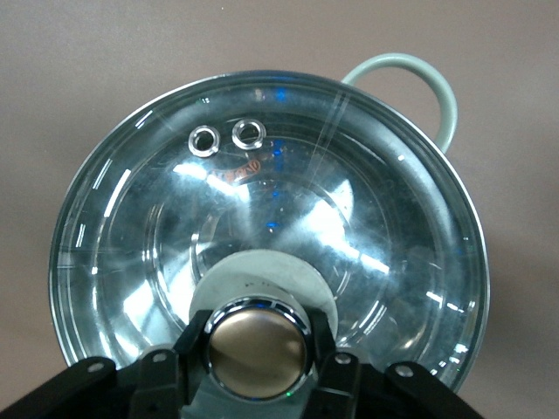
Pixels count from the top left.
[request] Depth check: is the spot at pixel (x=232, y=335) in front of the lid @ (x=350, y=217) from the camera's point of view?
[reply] Yes
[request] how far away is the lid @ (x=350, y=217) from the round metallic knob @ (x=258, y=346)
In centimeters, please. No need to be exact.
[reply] 10 centimeters
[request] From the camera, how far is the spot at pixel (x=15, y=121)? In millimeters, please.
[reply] 302 millimeters
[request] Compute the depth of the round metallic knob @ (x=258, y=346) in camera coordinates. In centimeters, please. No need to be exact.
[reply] 13 centimeters
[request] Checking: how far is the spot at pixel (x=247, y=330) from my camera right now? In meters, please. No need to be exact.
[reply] 0.13 meters
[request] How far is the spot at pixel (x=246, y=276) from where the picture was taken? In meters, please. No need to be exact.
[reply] 0.16 meters
